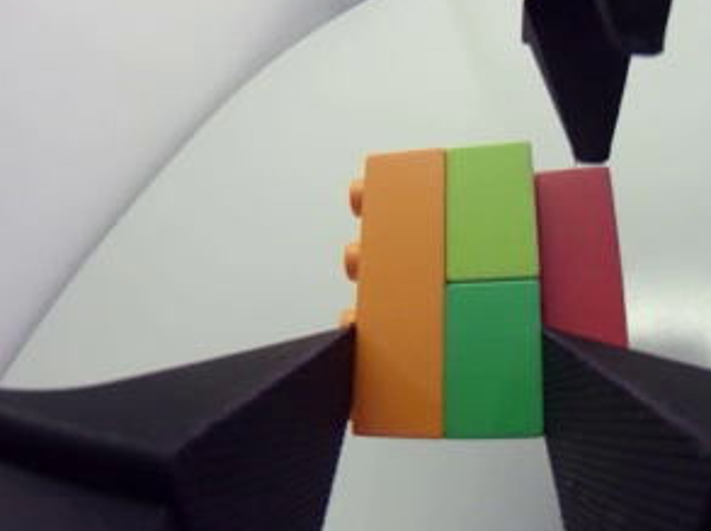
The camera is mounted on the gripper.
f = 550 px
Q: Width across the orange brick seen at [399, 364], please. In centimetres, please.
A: 1.7 centimetres
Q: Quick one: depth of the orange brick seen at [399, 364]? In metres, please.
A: 0.100 metres
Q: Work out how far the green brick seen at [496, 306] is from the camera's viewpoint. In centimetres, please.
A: 10.3 centimetres
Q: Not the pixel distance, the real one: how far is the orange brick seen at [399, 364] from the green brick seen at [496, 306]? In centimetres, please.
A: 2.2 centimetres
